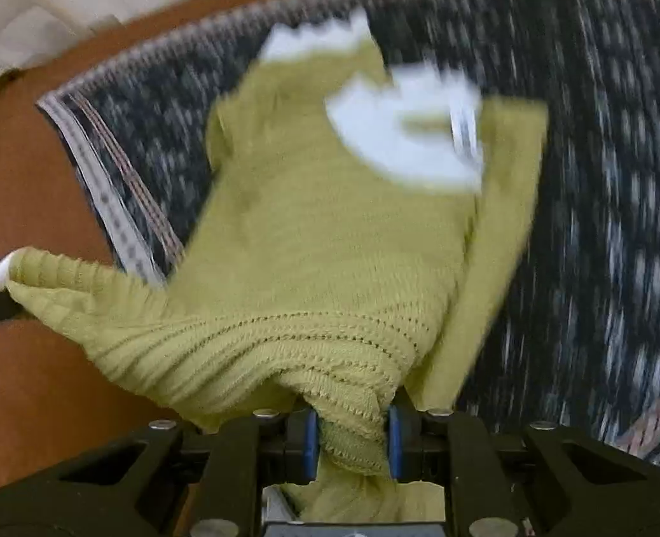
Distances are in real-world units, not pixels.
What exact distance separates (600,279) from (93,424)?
345 mm

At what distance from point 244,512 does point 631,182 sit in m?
0.259

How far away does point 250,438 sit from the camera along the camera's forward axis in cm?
8.7

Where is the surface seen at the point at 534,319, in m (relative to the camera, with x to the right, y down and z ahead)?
(0.101, 0.025, 0.220)

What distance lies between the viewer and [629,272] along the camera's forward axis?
208 mm

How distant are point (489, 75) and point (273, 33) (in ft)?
0.712

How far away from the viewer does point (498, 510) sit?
0.059 meters

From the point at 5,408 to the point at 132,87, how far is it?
0.363 meters

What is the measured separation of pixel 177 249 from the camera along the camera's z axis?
1.106 feet

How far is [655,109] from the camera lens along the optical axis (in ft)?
0.780

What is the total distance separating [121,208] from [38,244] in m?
0.132

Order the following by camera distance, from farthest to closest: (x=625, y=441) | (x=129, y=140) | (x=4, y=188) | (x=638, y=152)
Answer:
(x=4, y=188)
(x=129, y=140)
(x=638, y=152)
(x=625, y=441)

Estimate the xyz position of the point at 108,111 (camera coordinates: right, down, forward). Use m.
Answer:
(-0.251, -0.178, 0.479)

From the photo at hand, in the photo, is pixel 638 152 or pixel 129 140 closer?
pixel 638 152

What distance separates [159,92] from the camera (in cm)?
44.6

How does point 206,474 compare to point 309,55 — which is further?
point 309,55

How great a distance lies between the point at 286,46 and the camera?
0.376 metres

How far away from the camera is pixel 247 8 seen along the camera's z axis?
1.511ft

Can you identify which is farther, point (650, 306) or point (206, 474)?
point (650, 306)

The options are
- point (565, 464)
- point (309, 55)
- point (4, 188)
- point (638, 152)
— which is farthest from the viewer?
point (4, 188)

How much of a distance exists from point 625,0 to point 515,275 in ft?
0.883

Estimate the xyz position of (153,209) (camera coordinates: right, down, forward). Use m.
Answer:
(-0.143, -0.048, 0.368)

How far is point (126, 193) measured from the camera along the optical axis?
393mm
